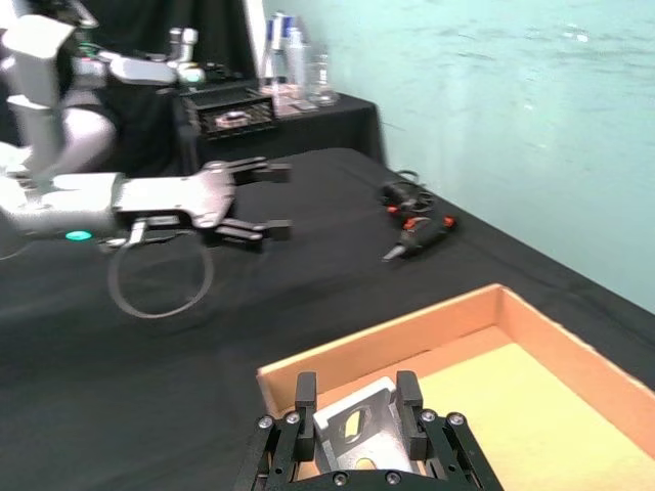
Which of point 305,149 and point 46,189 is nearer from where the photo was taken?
point 46,189

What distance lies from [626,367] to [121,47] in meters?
2.294

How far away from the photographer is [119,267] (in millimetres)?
488

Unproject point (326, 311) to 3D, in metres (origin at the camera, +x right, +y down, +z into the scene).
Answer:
(0.000, 0.062, 0.383)

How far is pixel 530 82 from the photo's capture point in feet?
2.355

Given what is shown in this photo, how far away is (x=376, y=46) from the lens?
118.7 cm

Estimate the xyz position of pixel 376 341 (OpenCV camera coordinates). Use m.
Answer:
(0.037, 0.070, 0.298)

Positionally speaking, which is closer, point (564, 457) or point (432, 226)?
point (564, 457)

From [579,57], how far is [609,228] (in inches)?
10.82

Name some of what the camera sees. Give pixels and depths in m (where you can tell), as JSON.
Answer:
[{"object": "angle iron", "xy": [357, 428]}, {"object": "box", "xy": [573, 410], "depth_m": 0.267}]

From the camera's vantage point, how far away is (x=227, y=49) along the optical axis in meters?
2.194

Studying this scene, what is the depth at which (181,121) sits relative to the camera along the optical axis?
126.4cm

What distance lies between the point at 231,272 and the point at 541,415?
1.068 feet

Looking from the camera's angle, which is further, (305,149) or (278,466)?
(305,149)

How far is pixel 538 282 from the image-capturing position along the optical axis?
0.390 m

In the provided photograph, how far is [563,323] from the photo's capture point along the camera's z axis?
0.339m

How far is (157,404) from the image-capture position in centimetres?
30.4

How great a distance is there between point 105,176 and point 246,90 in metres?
0.999
